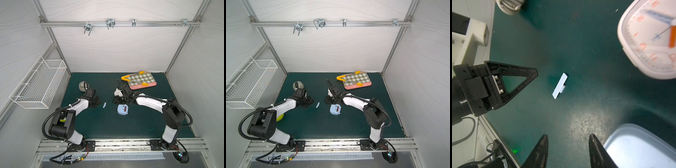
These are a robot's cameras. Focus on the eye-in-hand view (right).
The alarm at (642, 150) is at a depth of 4.3 inches.
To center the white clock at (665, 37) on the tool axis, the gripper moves 4.0 inches to the right and 3.3 inches up.
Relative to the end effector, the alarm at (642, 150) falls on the right.
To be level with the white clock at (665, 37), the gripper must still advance 1.9 inches.
